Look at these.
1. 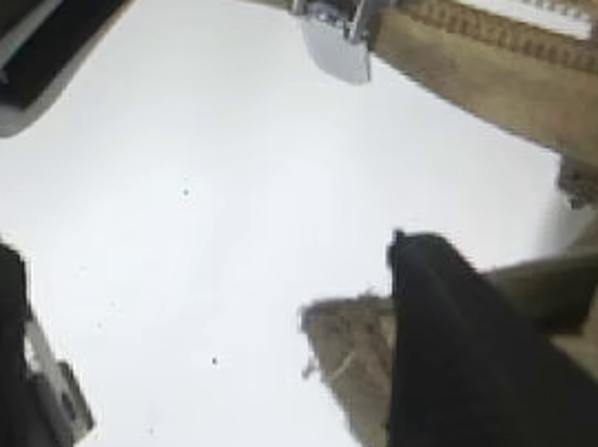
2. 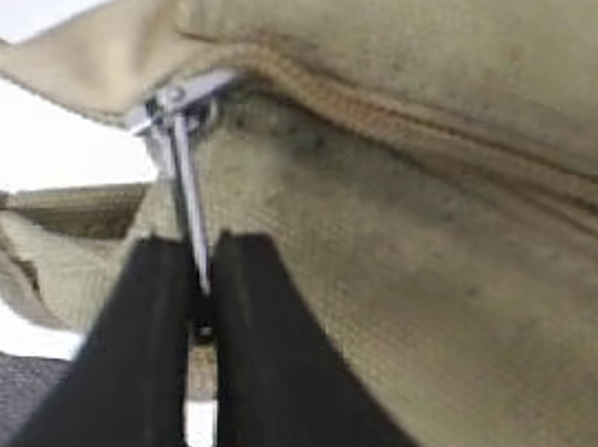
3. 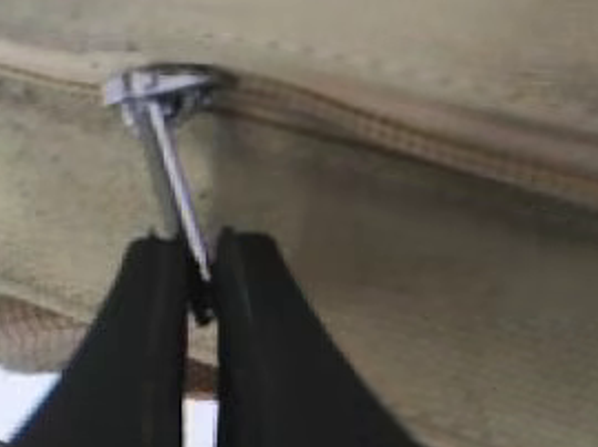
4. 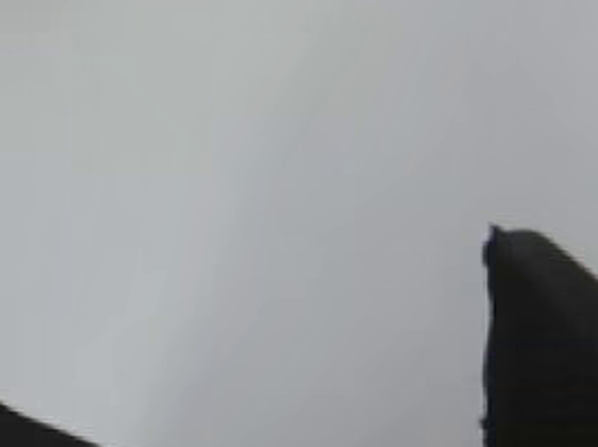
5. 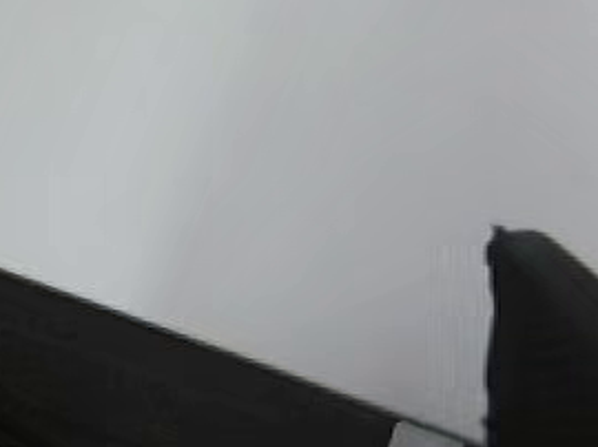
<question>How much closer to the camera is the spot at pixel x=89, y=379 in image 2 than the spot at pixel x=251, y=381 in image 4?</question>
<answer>10.8 inches</answer>
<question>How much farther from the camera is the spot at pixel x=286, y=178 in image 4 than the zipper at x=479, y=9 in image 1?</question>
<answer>10.2 inches</answer>
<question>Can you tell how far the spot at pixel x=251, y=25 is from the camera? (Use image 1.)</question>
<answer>Around 14.9 inches</answer>
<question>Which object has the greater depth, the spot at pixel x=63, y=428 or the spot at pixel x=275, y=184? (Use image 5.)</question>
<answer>The spot at pixel x=63, y=428</answer>
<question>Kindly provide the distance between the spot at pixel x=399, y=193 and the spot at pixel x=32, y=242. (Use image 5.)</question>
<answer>Around 4.0 inches</answer>
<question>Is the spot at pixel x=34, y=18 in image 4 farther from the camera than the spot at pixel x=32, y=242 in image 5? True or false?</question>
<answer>True</answer>
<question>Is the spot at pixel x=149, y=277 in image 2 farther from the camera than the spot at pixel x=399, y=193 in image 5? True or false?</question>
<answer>False</answer>
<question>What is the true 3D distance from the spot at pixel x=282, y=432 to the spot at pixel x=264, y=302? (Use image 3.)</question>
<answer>Around 0.8 inches</answer>
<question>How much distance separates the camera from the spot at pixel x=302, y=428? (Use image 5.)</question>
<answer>Around 43.9 inches</answer>
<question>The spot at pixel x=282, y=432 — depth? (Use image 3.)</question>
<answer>Around 3.3 inches</answer>
